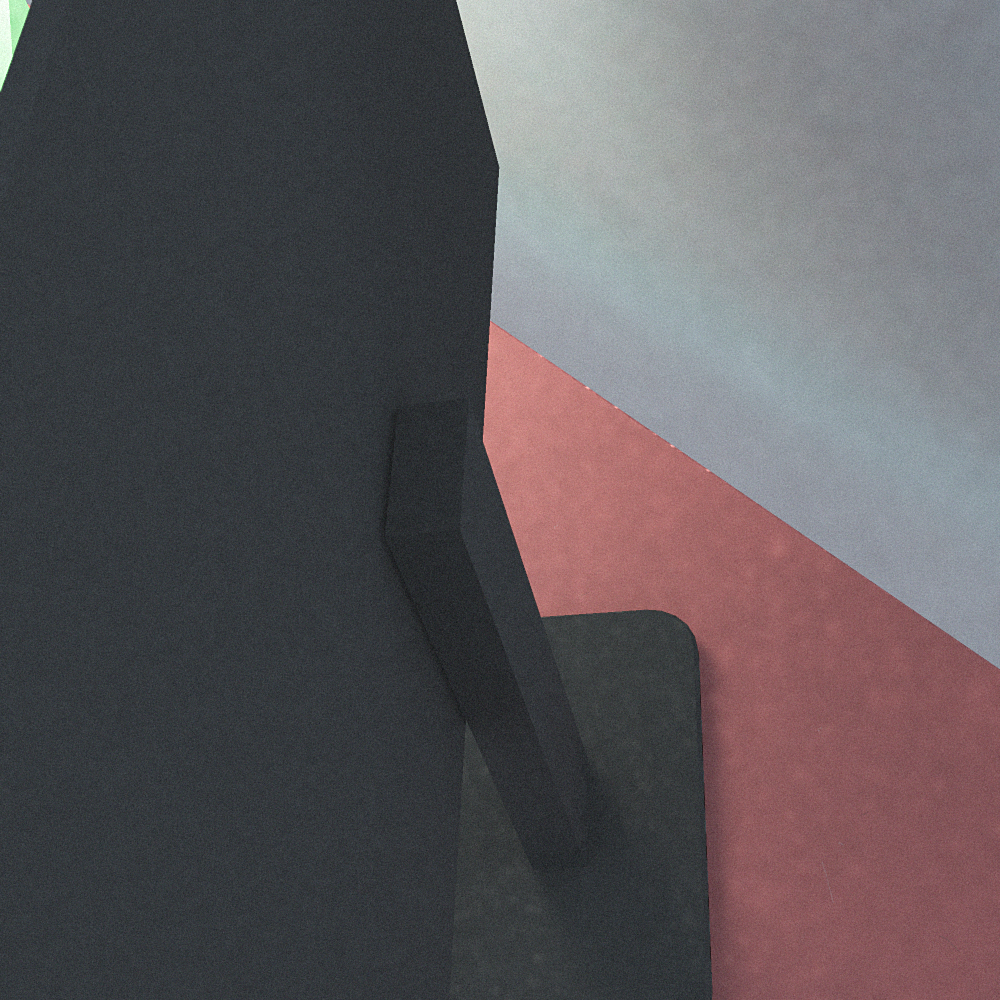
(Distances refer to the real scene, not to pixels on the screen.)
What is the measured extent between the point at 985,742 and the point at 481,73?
483mm

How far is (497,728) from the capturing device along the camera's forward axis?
0.61 meters

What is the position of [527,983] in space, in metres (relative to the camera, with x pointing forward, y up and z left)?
(0.687, -0.213, -0.012)

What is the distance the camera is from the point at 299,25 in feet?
1.52

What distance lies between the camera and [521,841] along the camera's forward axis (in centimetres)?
69.4

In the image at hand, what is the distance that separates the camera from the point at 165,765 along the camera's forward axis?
1.057 feet

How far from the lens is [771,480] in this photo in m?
0.99

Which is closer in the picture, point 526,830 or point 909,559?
point 526,830

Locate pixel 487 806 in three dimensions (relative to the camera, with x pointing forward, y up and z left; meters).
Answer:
(0.741, -0.146, 0.006)

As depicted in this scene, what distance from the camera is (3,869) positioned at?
25.5cm

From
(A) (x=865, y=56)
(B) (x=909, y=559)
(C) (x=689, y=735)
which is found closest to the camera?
(A) (x=865, y=56)

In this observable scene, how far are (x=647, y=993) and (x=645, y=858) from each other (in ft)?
0.20

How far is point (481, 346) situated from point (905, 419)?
0.25 m

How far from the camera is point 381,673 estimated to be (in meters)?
0.49

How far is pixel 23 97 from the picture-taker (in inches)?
11.35

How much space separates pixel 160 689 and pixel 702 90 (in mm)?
533

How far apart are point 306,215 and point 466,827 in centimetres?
37.2

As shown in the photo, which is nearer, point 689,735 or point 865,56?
point 865,56

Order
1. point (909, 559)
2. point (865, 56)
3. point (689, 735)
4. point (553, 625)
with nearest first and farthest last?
point (865, 56) → point (689, 735) → point (553, 625) → point (909, 559)

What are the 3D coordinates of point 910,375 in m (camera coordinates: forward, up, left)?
(0.794, 0.063, -0.209)

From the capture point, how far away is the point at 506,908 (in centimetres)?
71.0

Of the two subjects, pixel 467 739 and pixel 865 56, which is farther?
pixel 467 739

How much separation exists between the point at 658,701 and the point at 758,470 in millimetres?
283
